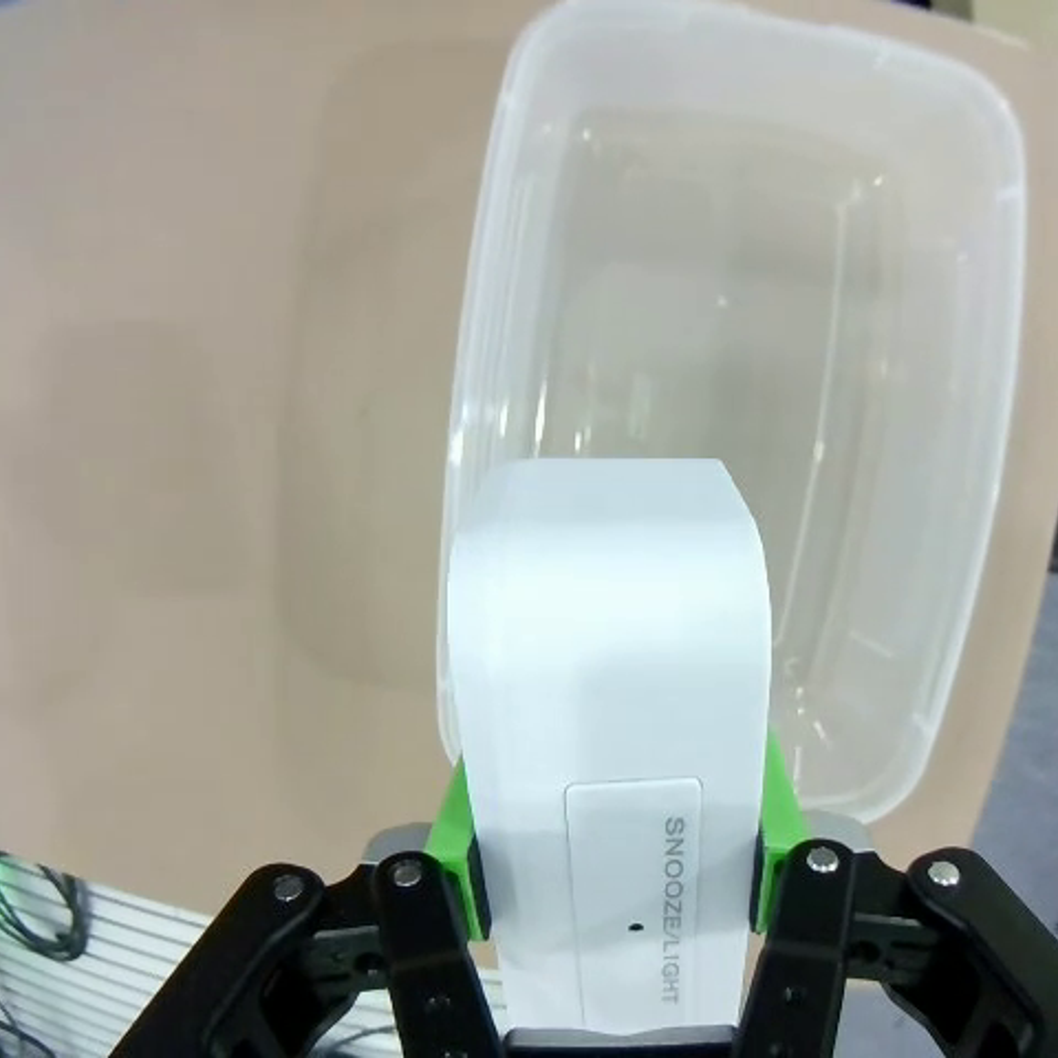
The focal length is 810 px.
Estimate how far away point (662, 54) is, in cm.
28.3
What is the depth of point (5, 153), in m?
0.35
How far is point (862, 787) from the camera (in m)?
0.34
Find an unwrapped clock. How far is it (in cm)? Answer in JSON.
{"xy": [605, 706], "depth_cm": 10.6}
